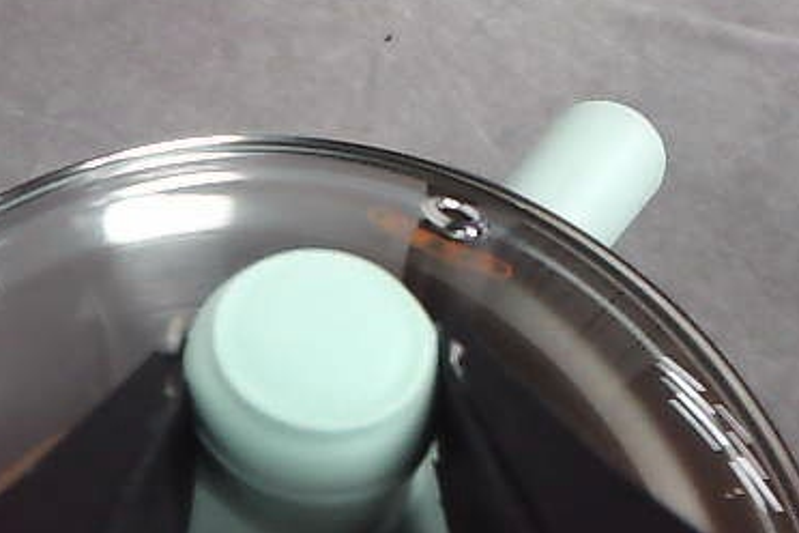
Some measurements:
Quick one: is the lid at (44, 321) leftward of the tool tip?
Yep.
Along the gripper's axis, how far is the lid at (44, 321) ahead of the jaws?
I'd say 0.044 meters.
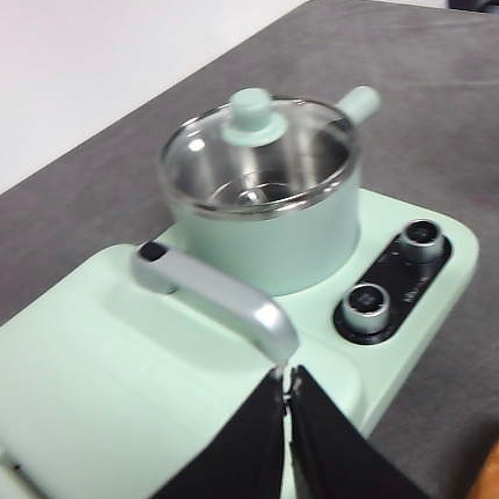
Quick one: is the grill plate at (94, 383) leftward of the tool tip?
Yep.
Along the gripper's axis, how far is the grill plate at (94, 383) ahead of the jaws?
I'd say 0.186 meters.
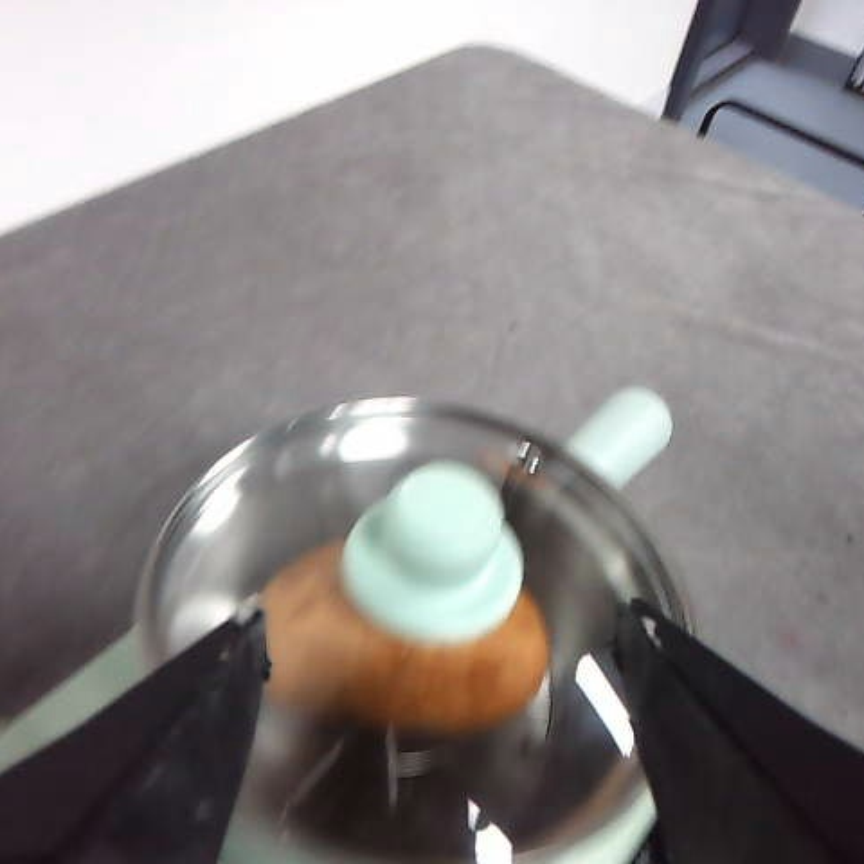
Quick one: is the orange-brown potato at (395, 674) leftward of the tool tip?
Yep.
Along the gripper's axis, how far is the knob at (425, 548) ahead of the jaws?
I'd say 0.077 meters.
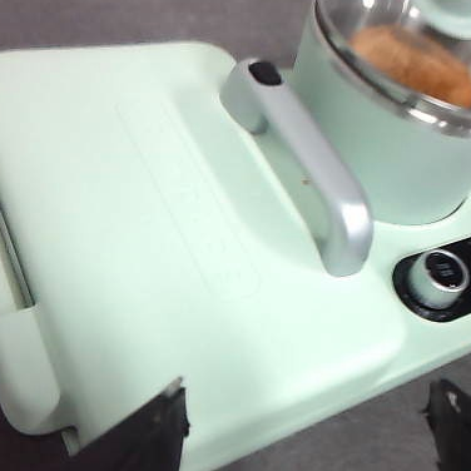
Quick one: is the orange-brown potato at (414, 67) leftward of the tool tip?
Nope.
Along the gripper's axis, how far is the chrome handle at (320, 182) ahead of the jaws?
I'd say 0.182 meters.
